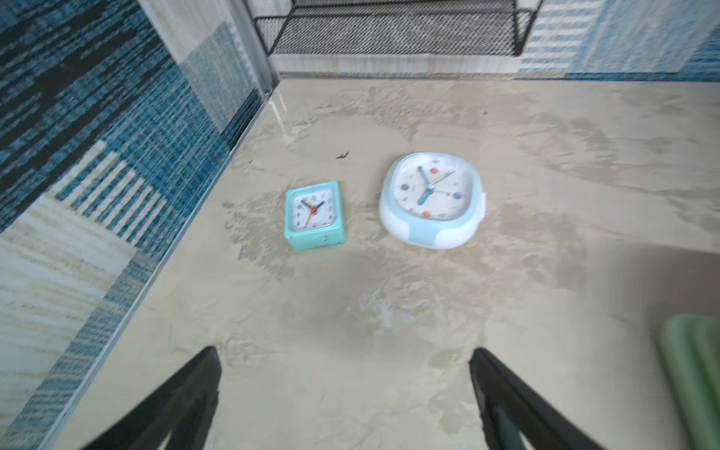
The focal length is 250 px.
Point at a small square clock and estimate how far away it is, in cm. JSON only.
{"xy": [313, 203], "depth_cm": 26.5}
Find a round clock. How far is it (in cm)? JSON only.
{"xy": [433, 195], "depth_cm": 24.5}
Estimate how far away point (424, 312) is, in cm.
22.2
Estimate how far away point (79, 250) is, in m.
0.266
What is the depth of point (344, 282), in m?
0.246
